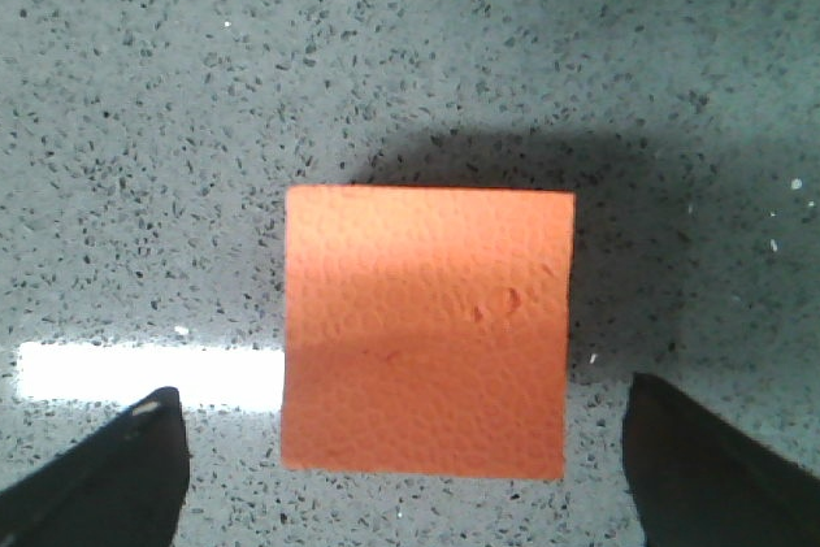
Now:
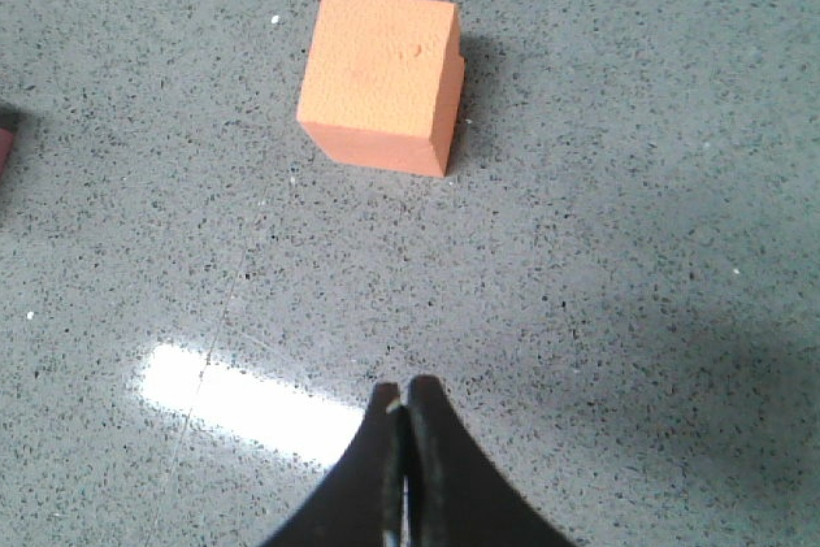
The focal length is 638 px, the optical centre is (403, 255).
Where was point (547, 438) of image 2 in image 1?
out of view
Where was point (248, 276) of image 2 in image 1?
out of view
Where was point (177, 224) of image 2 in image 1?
out of view
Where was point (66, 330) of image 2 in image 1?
out of view
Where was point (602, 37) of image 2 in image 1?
[62, 167]
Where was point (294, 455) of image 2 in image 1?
out of view
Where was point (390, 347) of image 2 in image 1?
out of view
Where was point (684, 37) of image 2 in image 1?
[188, 144]
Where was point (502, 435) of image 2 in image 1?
out of view
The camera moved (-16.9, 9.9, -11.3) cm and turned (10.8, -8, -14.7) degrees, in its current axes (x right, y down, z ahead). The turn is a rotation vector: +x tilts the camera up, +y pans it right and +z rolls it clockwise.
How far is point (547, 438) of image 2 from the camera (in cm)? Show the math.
In image 1: out of view, so can't triangulate
Depth by eye: about 29.8 cm
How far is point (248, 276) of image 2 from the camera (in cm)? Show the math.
In image 1: out of view, so can't triangulate
Depth by eye: about 33.2 cm
